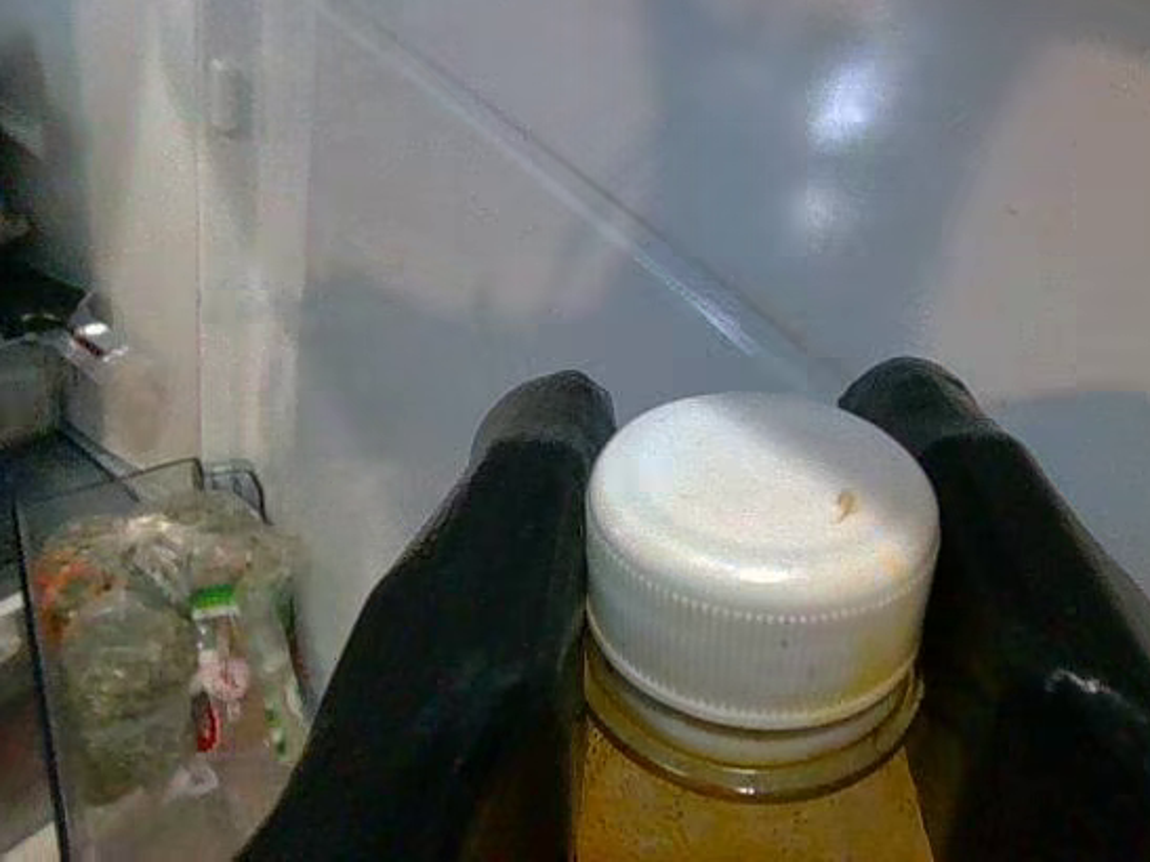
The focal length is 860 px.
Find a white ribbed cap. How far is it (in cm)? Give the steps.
Position in the image: (764, 526)
Edge pixels: (589, 561), (934, 561)
Apparent size = 934 − 589 = 345 px
Real size ≈ 2.6 cm
Depth = focal length × real size ÷ apparent size = 860 × 2.6 ÷ 345 = 6.5 cm
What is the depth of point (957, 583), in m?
0.064
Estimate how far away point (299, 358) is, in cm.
44.3
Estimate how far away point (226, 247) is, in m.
0.476
